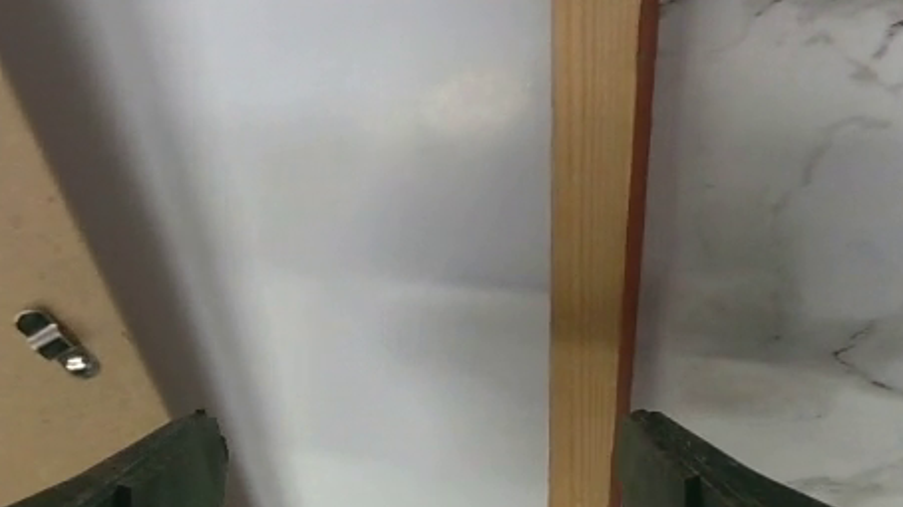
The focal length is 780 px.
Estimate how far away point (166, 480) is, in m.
0.116
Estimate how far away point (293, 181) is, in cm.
18.6
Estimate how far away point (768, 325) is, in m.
0.158
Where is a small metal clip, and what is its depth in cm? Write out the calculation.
Location: (46, 337)
Edge pixels: (21, 312), (89, 376)
Size in pixels = sqrt((89 - 21)**2 + (376 - 312)**2) = 93 px
True size ~ 2.2 cm
Distance = focal length * true size / size in pixels = 780 * 2.2 / 93 = 18.5 cm
